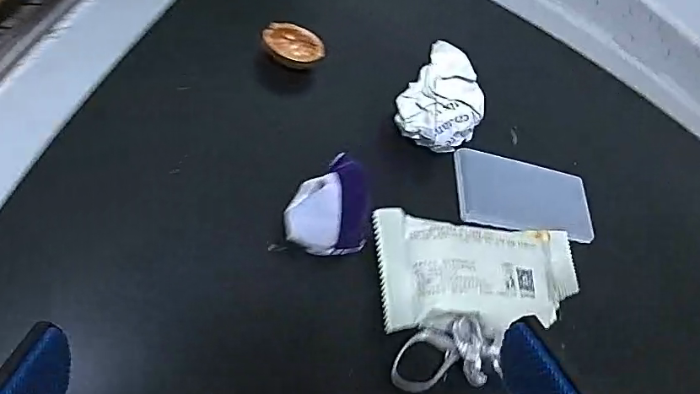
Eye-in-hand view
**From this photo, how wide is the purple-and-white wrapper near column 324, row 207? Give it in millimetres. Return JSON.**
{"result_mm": 40}

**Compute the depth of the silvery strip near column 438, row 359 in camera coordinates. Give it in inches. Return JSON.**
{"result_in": 9.7}

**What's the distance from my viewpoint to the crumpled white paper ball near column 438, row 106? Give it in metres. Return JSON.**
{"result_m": 0.285}

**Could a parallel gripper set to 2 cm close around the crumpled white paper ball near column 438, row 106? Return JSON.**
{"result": false}

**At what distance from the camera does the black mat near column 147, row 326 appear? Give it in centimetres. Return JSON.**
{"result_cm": 22.4}

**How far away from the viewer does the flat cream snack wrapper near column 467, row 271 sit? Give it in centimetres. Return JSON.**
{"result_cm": 24.4}

